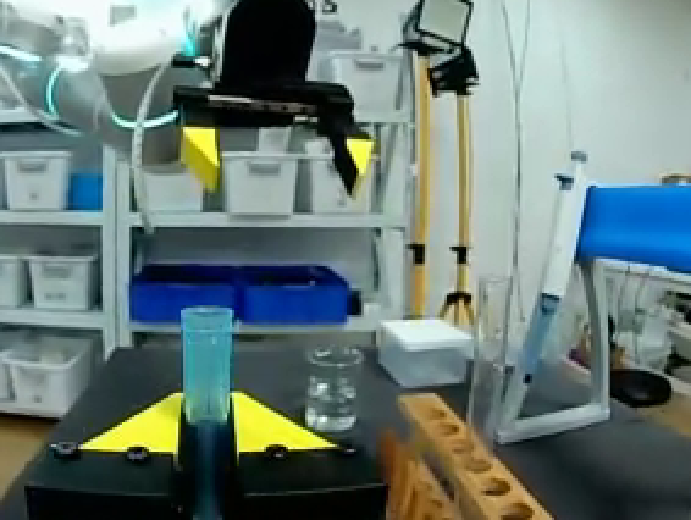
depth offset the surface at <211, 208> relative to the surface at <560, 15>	-2ft
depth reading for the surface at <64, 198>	6ft
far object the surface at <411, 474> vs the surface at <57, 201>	The surface at <57, 201>
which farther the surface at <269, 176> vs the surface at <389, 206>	The surface at <389, 206>
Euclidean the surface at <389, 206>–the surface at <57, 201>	5ft
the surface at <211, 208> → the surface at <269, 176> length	1ft
